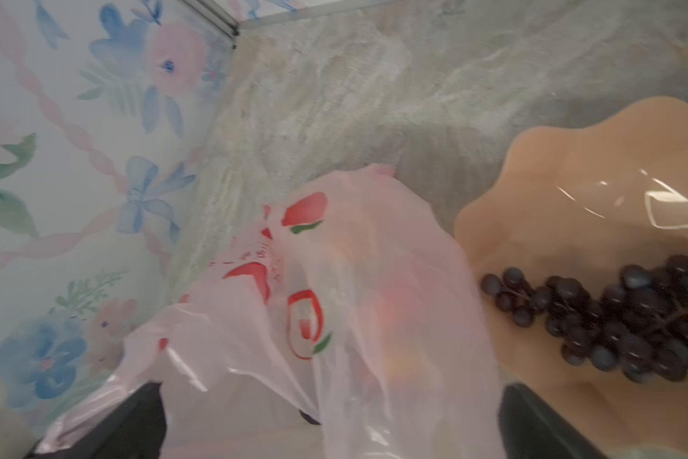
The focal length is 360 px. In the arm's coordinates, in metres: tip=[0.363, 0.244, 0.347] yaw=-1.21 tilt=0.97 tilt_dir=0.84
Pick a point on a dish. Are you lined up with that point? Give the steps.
Dish: at (624, 189)
Spot straight below the gripper: (517, 363)
Gap right in the image ≈ 0.106 m
Gap up in the image ≈ 0.137 m
Image right, in the arm's axes = (cos(yaw), sin(yaw)) = (cos(-1.21), sin(-1.21)) = (0.353, -0.936)
Image up, in the arm's axes = (-sin(yaw), cos(yaw)) = (0.936, 0.353)
Move = gap right × image right + gap up × image up = 0.106 × (0.353, -0.936) + 0.137 × (0.936, 0.353) = (0.166, -0.051) m
New position = tip + move = (0.363, 0.244) + (0.166, -0.051) = (0.529, 0.193) m
Length of the move = √(0.166² + (-0.051)²) = 0.174 m
Lined up (within 0.02 m)? 0.174 ≥ 0.02, so no
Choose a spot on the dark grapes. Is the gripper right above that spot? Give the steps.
Dark grapes: at (651, 317)
Spot straight below the gripper: (517, 363)
Gap right in the image ≈ 0.098 m
Gap up in the image ≈ 0.034 m
Image right, in the arm's axes = (cos(yaw), sin(yaw)) = (cos(-1.21), sin(-1.21)) = (0.353, -0.936)
Image up, in the arm's axes = (-sin(yaw), cos(yaw)) = (0.936, 0.353)
Move = gap right × image right + gap up × image up = 0.098 × (0.353, -0.936) + 0.034 × (0.936, 0.353) = (0.066, -0.080) m
New position = tip + move = (0.363, 0.244) + (0.066, -0.080) = (0.429, 0.164) m
Length of the move = √(0.066² + (-0.080)²) = 0.104 m
Lined up (within 0.02 m)? 0.104 ≥ 0.02, so no
